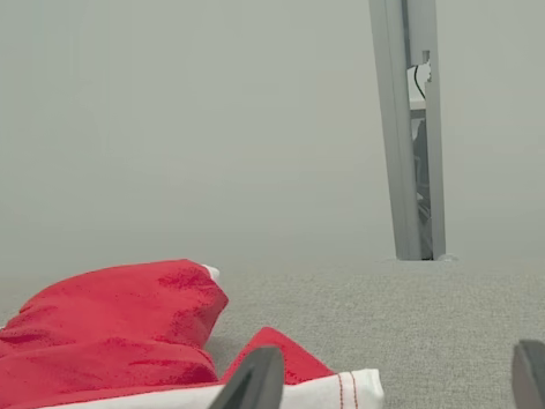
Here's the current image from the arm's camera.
the surface at (370, 149) → the surface at (178, 387) length ... 0.556 meters
the surface at (373, 151) → the surface at (405, 46) length ... 0.129 meters
the surface at (318, 350) → the surface at (68, 380) length ... 0.145 meters
the surface at (318, 350) camera range ... 0.340 meters
